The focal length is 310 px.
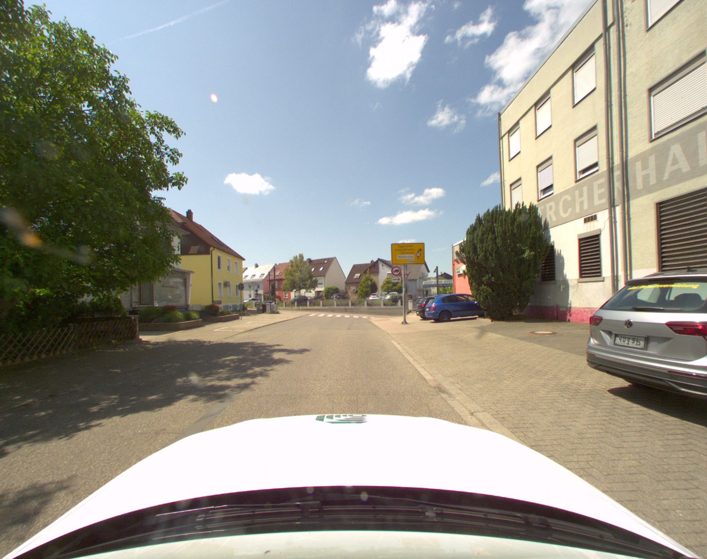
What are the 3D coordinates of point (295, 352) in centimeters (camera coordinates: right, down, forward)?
(-163, 201, 847)

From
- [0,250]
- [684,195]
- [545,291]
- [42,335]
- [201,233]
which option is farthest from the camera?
[201,233]

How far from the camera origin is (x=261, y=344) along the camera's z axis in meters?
10.5

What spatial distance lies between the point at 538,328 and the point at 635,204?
15.6ft

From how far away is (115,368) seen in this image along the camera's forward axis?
7.49 m

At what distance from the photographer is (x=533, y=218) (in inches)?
581

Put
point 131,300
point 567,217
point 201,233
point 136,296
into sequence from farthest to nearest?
point 201,233 > point 136,296 > point 131,300 > point 567,217

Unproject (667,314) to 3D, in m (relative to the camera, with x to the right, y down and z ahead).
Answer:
(3.43, 0.39, 3.61)

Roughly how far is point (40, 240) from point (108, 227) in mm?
1774

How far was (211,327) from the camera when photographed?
57.5 ft

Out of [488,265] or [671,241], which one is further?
[488,265]

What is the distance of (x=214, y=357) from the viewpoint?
8.30 metres

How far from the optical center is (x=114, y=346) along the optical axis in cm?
1059

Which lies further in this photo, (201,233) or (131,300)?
(201,233)

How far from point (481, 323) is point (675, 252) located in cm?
666

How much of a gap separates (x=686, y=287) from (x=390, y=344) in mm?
7176

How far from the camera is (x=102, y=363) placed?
793 cm

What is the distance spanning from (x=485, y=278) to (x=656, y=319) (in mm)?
11070

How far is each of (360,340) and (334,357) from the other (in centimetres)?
318

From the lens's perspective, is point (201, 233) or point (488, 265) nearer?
point (488, 265)

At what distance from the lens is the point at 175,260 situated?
11075mm

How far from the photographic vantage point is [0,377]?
21.1ft

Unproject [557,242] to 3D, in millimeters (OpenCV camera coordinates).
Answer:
(8704, -1516, 14036)
